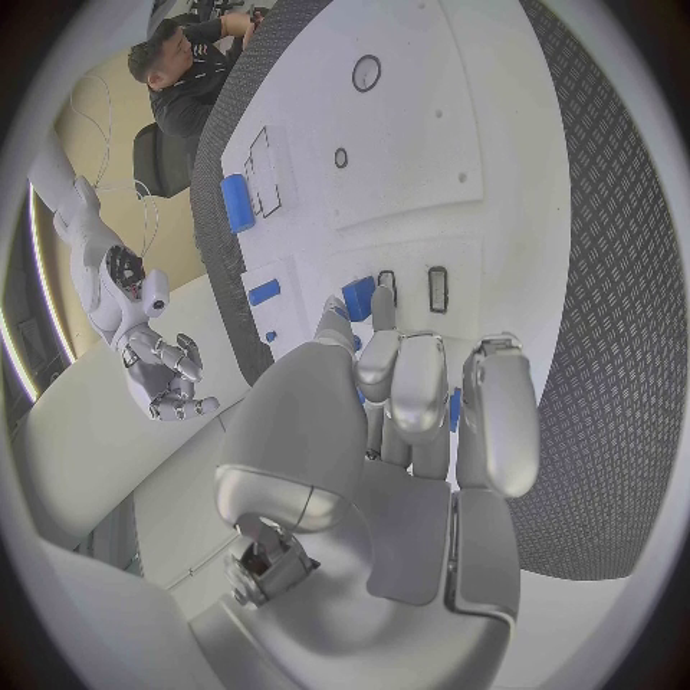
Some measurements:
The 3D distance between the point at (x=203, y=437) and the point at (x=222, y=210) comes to 1.545 m.
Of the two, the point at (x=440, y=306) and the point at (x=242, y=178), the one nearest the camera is the point at (x=440, y=306).
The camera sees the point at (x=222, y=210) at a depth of 0.275 m.
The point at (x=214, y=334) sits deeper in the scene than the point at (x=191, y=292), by 0.188 m.
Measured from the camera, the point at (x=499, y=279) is 0.087 m away.
